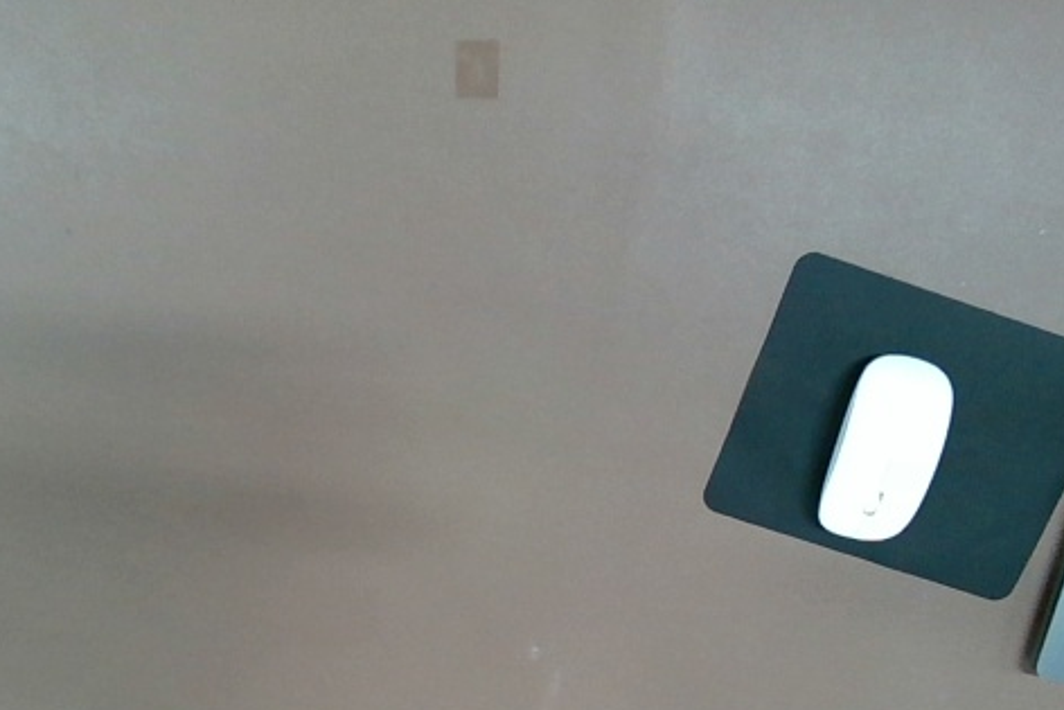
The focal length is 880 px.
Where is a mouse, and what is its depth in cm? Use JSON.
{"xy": [884, 445], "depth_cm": 49.9}
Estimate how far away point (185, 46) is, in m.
0.479
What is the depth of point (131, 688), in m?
0.582
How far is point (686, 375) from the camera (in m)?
0.517
